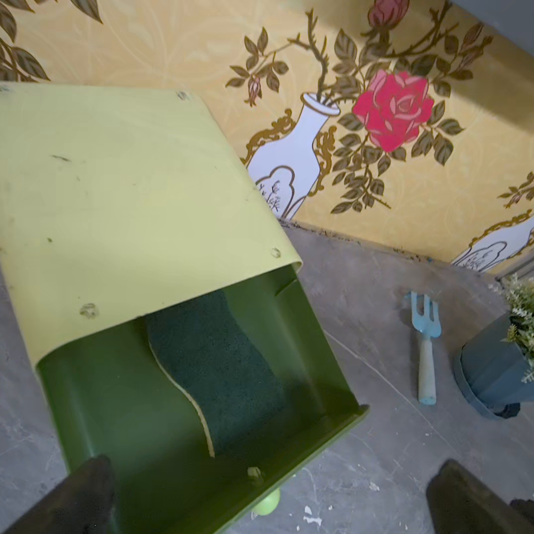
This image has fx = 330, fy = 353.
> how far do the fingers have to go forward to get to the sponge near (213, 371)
13.1 centimetres
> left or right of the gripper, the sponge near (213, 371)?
Left
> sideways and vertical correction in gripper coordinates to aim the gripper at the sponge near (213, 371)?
3.8 centimetres left, 7.4 centimetres down
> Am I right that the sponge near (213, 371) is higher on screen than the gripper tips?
Yes
